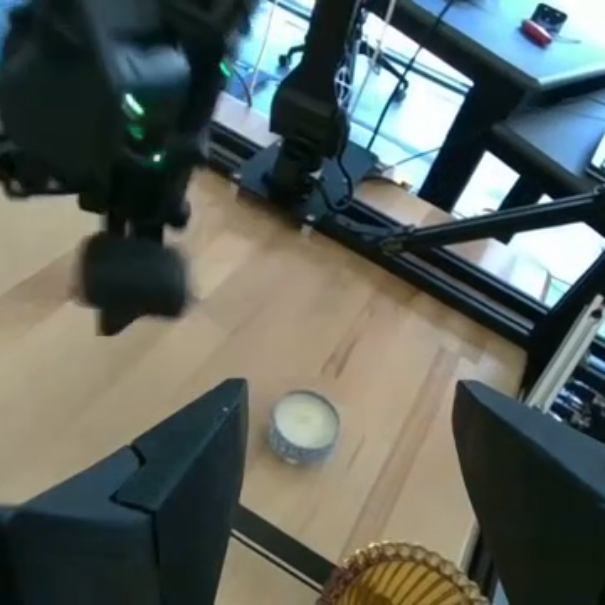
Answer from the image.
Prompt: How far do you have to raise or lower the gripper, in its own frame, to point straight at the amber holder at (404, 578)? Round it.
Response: 4 in down

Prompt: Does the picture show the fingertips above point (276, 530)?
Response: yes

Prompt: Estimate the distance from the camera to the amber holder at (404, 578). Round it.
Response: 8 in

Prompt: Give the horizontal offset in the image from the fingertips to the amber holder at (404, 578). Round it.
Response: 1 in to the right

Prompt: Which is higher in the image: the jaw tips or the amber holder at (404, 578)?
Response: the jaw tips

